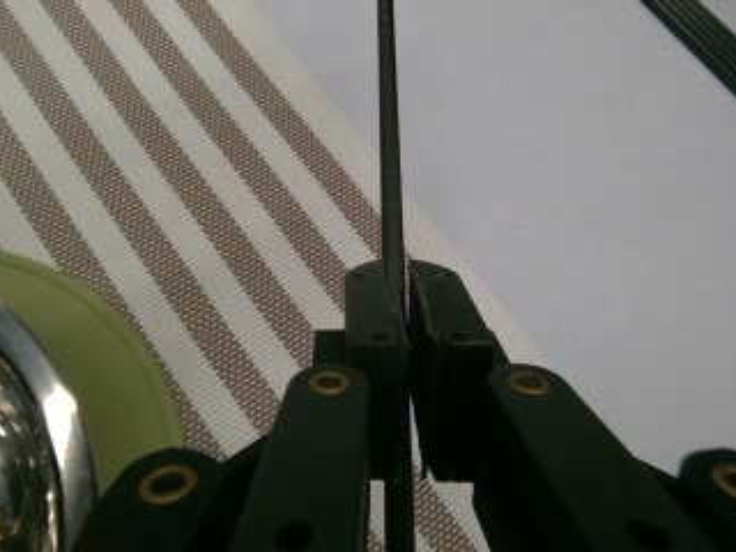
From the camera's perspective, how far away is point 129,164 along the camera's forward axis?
177 millimetres

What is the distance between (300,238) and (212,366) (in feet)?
0.176

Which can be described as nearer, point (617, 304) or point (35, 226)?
point (35, 226)

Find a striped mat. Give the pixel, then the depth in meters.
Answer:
[152, 196], 0.174 meters

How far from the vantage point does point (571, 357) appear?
0.183 meters

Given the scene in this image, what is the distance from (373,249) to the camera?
0.183 m

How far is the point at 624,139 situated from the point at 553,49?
0.053 metres

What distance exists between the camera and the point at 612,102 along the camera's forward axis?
0.228 metres

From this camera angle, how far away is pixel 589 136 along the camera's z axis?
219 millimetres

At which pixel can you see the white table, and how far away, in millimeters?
[612, 208], 209 millimeters

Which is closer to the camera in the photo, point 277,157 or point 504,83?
point 277,157

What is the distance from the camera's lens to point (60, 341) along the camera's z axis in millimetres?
148

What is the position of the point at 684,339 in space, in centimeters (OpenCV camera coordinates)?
(12.2, 2.4, 19.4)

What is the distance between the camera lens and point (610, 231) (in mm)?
205

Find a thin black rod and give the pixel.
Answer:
[389,148]

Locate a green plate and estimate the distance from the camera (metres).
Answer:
(113,355), 0.149 metres

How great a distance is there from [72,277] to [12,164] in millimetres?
48

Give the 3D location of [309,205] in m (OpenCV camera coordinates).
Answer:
(-0.022, -0.026, 0.184)

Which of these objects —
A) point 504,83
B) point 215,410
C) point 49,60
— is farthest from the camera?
point 504,83

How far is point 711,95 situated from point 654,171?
0.061 m

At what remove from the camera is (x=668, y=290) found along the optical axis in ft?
0.658
